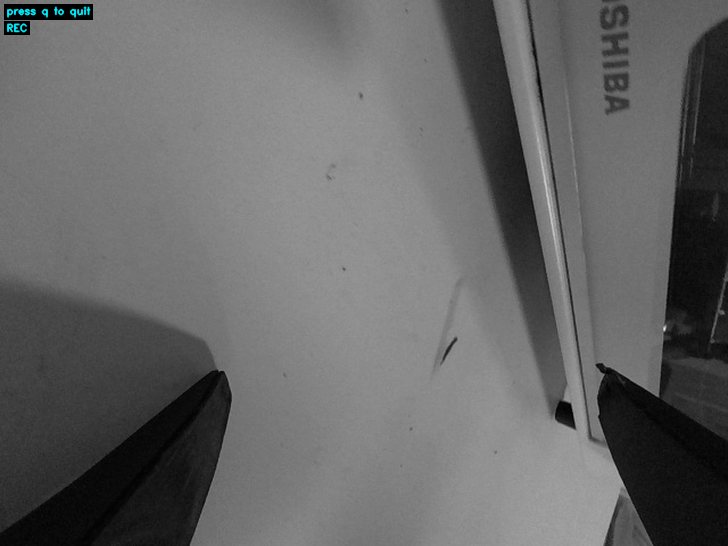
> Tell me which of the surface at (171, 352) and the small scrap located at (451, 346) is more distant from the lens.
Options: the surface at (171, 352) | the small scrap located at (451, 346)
the small scrap located at (451, 346)
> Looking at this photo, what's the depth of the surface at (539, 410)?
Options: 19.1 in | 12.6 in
12.6 in
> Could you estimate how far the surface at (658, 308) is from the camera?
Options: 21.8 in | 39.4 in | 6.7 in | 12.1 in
6.7 in
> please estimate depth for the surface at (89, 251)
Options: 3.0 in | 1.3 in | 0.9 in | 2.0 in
3.0 in
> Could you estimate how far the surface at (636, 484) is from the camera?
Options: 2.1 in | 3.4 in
3.4 in
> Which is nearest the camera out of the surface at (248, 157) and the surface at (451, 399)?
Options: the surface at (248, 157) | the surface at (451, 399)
the surface at (248, 157)
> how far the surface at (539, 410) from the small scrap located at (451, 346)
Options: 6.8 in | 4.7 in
6.8 in
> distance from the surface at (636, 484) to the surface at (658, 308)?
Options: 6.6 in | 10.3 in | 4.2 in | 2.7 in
4.2 in
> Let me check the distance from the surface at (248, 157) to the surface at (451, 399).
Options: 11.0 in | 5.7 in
5.7 in
